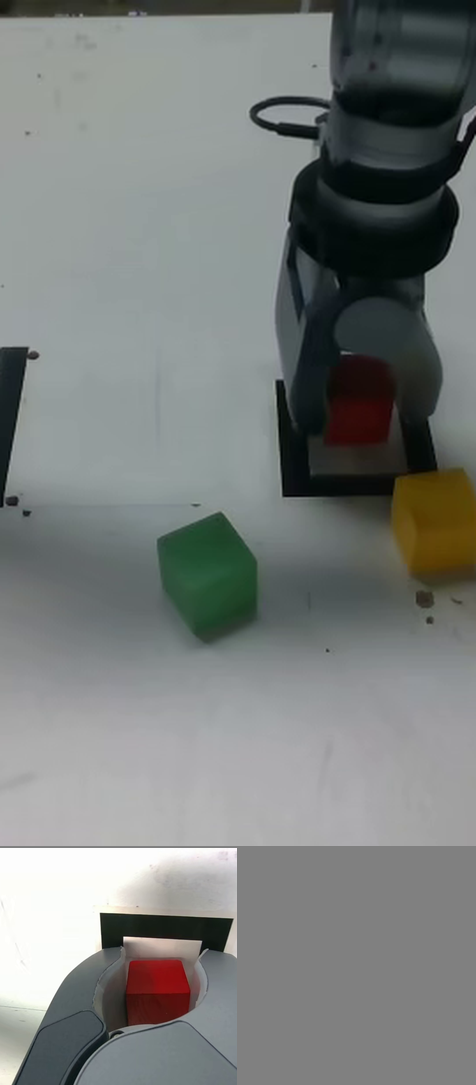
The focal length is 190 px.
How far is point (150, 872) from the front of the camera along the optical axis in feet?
0.414

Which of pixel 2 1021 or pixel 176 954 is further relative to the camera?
pixel 2 1021

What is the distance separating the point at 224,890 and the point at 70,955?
0.420 ft

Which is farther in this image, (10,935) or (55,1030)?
(10,935)

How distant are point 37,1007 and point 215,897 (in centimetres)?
19.7

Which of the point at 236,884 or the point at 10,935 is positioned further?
the point at 10,935

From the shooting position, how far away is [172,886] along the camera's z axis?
129 mm

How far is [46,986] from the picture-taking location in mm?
193

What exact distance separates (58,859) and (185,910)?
0.309 ft

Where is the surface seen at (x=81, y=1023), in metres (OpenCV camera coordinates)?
(-0.014, 0.021, 0.072)

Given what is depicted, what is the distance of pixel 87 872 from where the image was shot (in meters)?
0.132

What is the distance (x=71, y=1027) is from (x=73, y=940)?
0.103 meters

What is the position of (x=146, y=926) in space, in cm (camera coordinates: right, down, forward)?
(2.1, -3.1, 14.6)

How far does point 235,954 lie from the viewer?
14.6 centimetres

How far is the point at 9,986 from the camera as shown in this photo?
0.201m

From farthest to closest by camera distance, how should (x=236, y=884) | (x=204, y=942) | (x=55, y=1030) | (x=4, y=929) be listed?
1. (x=4, y=929)
2. (x=204, y=942)
3. (x=236, y=884)
4. (x=55, y=1030)

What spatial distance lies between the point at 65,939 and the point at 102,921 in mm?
37

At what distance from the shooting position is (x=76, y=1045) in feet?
0.212

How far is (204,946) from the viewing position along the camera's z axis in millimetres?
148

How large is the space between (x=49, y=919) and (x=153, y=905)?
0.082 meters

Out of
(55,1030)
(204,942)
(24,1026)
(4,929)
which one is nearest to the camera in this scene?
(55,1030)

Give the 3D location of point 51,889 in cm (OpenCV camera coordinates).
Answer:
(-4.9, -5.6, 14.2)

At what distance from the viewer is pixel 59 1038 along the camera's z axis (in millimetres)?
68
